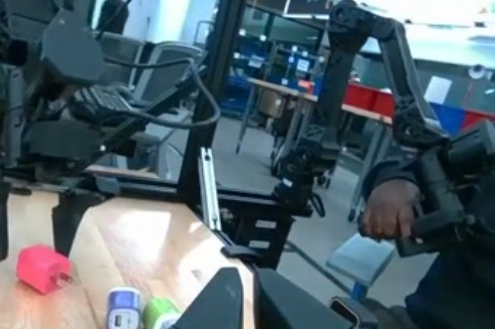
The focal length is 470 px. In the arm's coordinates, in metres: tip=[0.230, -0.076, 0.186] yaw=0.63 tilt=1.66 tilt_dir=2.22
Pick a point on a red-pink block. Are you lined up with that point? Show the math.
Red-pink block: at (44, 267)
Where the gripper would land if lowered vertically: below the image
Gap right in the image ≈ -0.128 m
Gap up in the image ≈ 0.319 m
Image right, in the arm's axes = (cos(yaw), sin(yaw)) = (cos(0.63), sin(0.63)) = (0.808, 0.589)
Image up, in the arm's axes = (-sin(yaw), cos(yaw)) = (-0.589, 0.808)
Move = gap right * image right + gap up * image up = -0.128 * (0.808, 0.589) + 0.319 * (-0.589, 0.808) = (-0.291, 0.182) m
Goal = tip + move = (0.230, -0.076) + (-0.291, 0.182) = (-0.061, 0.106) m
Length of the move = sqrt((-0.291)^2 + 0.182^2) = 0.343 m
Lined up (within 0.02 m)? 0.343 >= 0.02, so no
